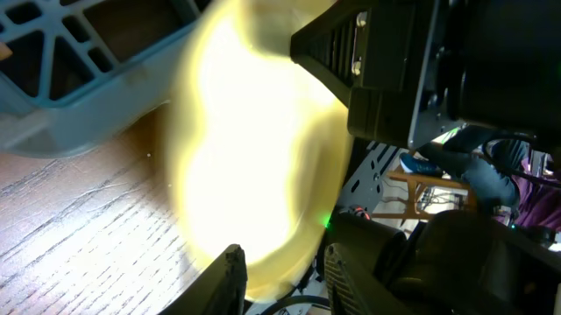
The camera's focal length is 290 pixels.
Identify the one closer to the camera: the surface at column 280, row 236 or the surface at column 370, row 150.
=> the surface at column 280, row 236
